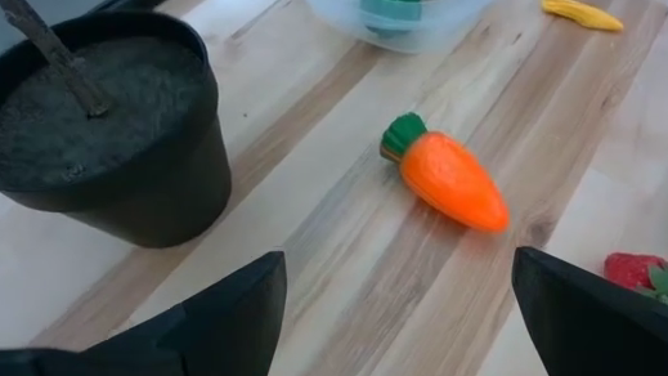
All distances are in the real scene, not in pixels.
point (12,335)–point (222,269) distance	124 mm
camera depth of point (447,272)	240 mm
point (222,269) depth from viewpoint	258 mm
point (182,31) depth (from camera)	234 mm
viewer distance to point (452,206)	236 mm
